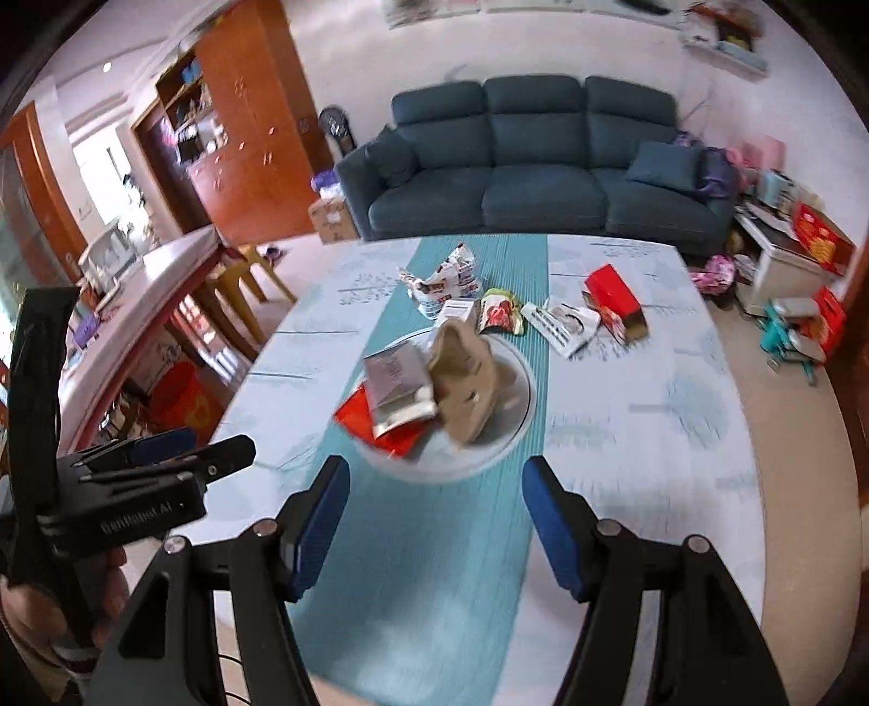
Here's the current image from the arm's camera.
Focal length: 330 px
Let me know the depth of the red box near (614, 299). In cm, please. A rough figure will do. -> Approx. 34 centimetres.
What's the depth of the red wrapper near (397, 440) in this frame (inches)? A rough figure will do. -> Approx. 12 inches.
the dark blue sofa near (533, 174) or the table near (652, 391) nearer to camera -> The table.
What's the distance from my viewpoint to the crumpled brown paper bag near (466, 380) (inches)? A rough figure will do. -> Approx. 12 inches.
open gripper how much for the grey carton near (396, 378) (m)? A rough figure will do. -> Approx. 0.06 metres.
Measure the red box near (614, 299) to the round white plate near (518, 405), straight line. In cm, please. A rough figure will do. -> Approx. 17 centimetres.
